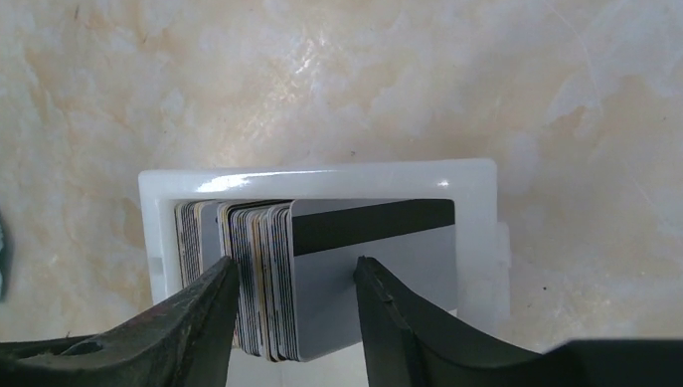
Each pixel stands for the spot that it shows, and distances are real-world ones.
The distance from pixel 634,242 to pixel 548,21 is 3.6 inches.
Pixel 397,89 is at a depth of 7.6 inches.
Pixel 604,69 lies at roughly 6.6 inches from the camera.
